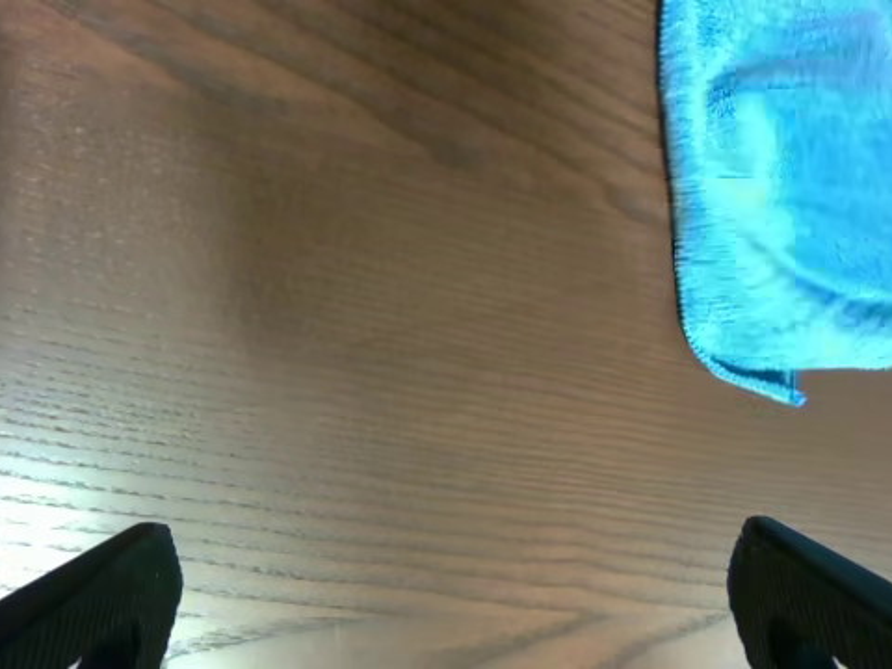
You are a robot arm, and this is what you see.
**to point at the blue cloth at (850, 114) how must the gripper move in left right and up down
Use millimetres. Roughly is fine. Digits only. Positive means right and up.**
[196, 41]

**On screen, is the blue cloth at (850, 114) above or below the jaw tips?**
above

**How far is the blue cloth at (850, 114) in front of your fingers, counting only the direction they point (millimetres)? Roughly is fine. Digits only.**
236

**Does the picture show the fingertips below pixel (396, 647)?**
no

